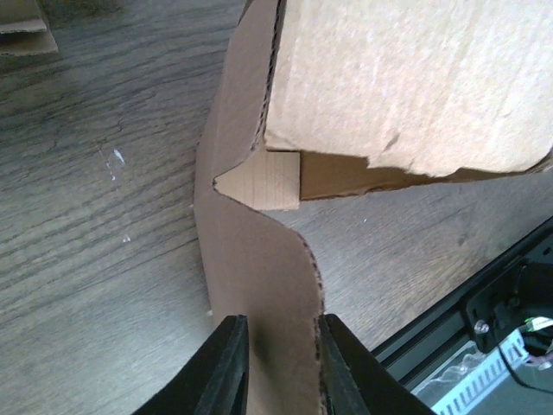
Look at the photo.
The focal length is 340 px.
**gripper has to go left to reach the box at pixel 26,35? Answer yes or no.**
Yes

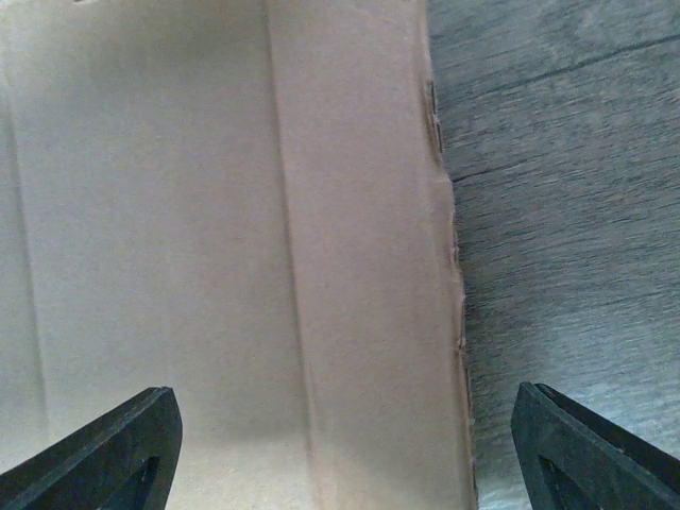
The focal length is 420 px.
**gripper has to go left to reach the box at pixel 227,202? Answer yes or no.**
Yes

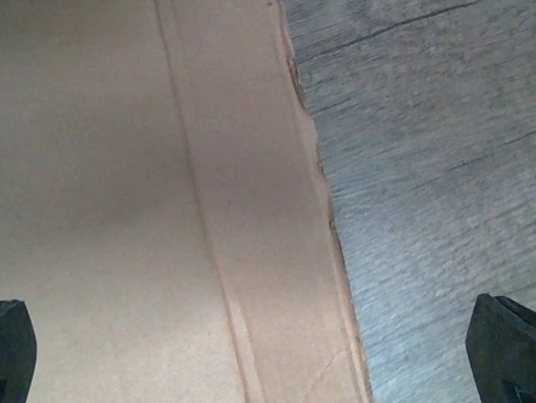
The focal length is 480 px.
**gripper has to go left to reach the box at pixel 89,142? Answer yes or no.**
Yes

